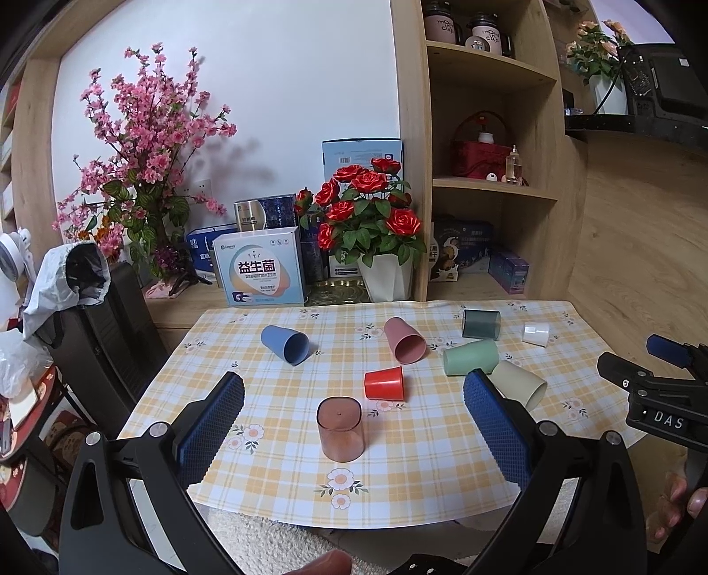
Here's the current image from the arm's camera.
Measured from the camera, point [582, 344] sits behind point [276, 449] by 15.2 centimetres.
The camera's distance to point [176, 170] is greater than its distance to point [379, 413] by 33.8 centimetres.
Depth-wise, of point [209, 131] and point [273, 484], the nearer is point [273, 484].
Point [465, 116] appears at a camera distance of 75.6 centimetres.
Point [209, 131] and point [176, 170] are 22.0 centimetres apart.
